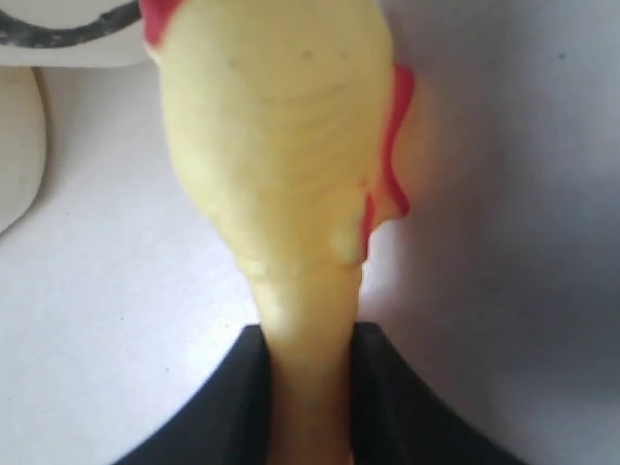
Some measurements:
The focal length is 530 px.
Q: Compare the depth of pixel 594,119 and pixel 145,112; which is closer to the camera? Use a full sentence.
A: Between pixel 594,119 and pixel 145,112, the one closer to the camera is pixel 594,119.
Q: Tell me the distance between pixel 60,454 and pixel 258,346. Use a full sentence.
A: Between pixel 60,454 and pixel 258,346, the distance is 20.8 centimeters.
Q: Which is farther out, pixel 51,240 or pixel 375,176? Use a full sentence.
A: In terms of distance to the camera, between pixel 51,240 and pixel 375,176 the larger belongs to pixel 51,240.
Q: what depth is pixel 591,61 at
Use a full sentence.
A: The distance between the lens and pixel 591,61 is 10.2 centimeters.
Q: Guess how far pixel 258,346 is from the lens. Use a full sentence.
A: From the viewpoint of this photo, pixel 258,346 is 10.4 centimeters away.
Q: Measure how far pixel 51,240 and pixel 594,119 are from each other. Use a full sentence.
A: The estimated distance from pixel 594,119 to pixel 51,240 is 21.1 centimeters.
